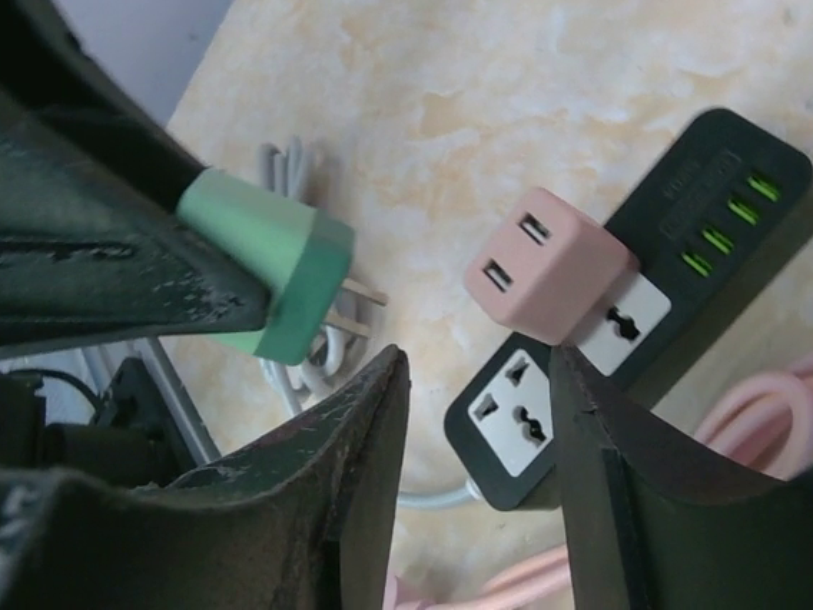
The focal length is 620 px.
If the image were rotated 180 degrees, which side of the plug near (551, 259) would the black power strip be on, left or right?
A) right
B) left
B
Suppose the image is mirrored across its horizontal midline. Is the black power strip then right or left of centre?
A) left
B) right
B
